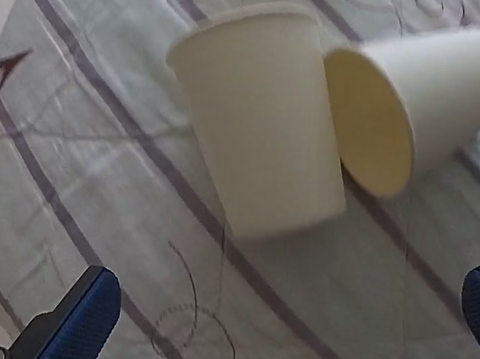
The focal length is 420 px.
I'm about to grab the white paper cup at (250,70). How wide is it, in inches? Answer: Somewhere near 2.2 in.
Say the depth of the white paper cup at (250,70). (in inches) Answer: 6.3 in or so.
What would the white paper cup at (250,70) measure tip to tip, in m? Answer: I'd put the white paper cup at (250,70) at 0.090 m.
